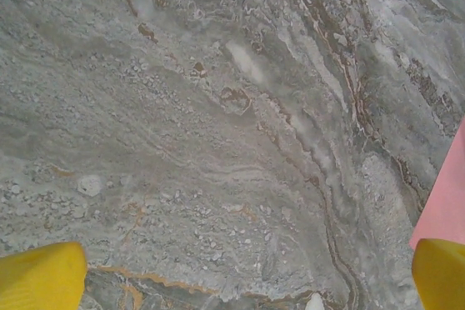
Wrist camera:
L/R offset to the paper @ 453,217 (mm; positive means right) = +231
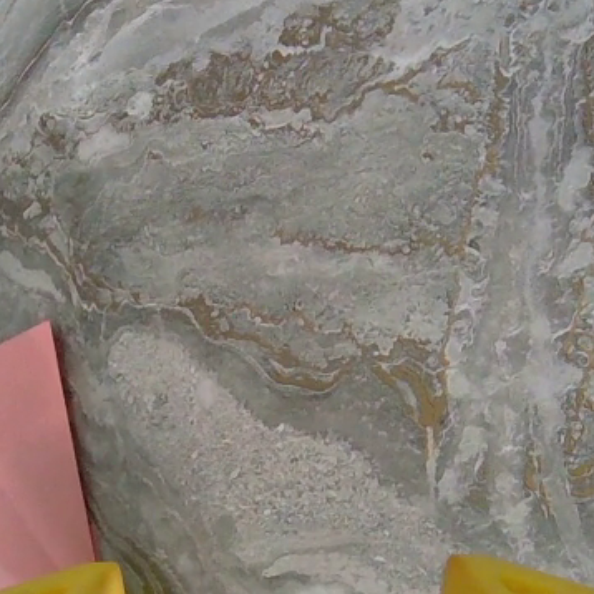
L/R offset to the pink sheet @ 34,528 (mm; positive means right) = -128
